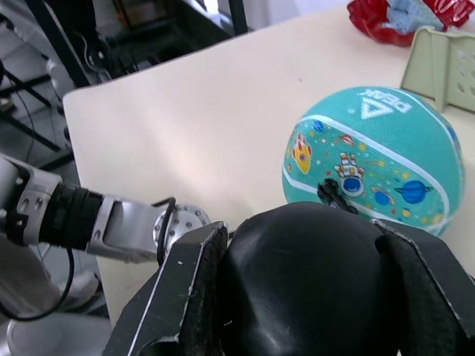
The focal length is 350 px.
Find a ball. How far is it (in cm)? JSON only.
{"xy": [381, 161], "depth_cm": 26.9}
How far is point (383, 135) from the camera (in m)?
0.27
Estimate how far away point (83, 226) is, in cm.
30.6
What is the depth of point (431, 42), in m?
0.46
